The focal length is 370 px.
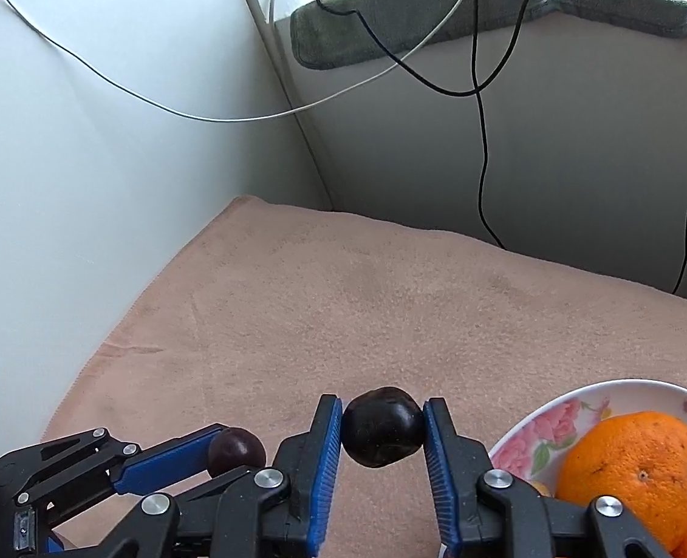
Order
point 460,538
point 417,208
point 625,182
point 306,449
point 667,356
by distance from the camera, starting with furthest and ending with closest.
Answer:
1. point 417,208
2. point 625,182
3. point 667,356
4. point 306,449
5. point 460,538

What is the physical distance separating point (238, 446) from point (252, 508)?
0.240 ft

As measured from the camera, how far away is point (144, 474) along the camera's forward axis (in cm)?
12.6

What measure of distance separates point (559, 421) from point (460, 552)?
125mm

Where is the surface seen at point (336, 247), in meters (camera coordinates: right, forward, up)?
(-0.006, 0.331, 0.028)

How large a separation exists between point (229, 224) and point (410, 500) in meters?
0.350

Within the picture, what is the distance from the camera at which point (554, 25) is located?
224 mm

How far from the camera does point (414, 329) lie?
24.7 cm

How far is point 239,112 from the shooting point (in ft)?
1.405

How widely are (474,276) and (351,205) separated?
1.130 feet

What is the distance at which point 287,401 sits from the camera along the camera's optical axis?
24.3 centimetres

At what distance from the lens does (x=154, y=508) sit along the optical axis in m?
0.061

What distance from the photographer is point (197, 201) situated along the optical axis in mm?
417

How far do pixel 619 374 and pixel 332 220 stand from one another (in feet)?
0.920

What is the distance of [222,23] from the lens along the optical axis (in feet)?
1.188

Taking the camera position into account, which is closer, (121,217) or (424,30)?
(424,30)

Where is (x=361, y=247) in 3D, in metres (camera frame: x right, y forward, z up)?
(0.015, 0.320, 0.027)

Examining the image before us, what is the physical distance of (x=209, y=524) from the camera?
0.211ft

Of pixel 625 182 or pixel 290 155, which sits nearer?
pixel 625 182

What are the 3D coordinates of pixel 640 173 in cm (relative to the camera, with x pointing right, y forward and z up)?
(27.3, 25.9, 10.8)

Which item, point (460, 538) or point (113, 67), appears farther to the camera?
point (113, 67)

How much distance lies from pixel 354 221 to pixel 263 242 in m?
0.098

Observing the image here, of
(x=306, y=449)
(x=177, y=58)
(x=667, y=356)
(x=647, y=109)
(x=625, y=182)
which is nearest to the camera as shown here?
(x=306, y=449)
